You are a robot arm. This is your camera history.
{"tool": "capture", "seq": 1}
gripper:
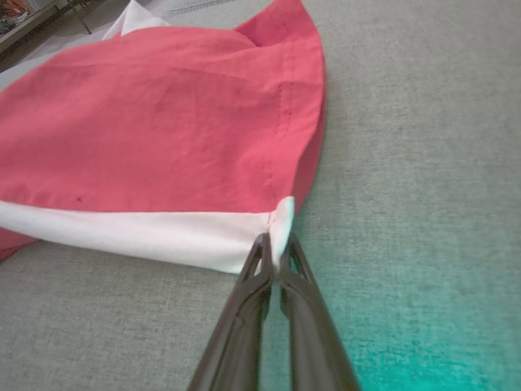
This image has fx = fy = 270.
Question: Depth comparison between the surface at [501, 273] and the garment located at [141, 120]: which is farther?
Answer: the garment located at [141, 120]

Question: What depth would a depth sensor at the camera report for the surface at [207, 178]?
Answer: 4.6in

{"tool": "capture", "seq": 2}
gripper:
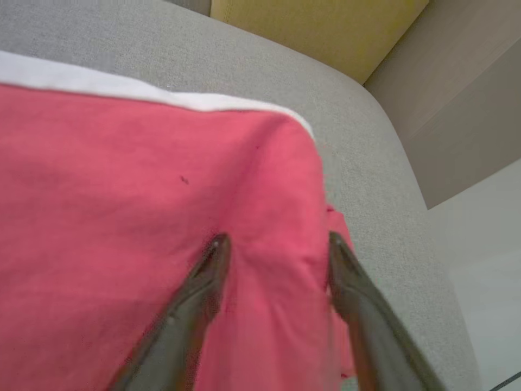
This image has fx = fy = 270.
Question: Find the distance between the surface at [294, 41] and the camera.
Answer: 16.6in

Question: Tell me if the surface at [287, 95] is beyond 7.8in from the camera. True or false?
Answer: true

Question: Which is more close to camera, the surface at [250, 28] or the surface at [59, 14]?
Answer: the surface at [59, 14]

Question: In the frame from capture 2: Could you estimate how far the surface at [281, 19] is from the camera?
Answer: 15.6in

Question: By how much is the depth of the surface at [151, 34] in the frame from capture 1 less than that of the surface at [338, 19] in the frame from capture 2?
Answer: 10.0in

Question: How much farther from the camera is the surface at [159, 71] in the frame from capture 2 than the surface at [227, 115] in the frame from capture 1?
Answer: 4.5in

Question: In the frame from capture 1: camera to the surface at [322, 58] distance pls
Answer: 5.0in

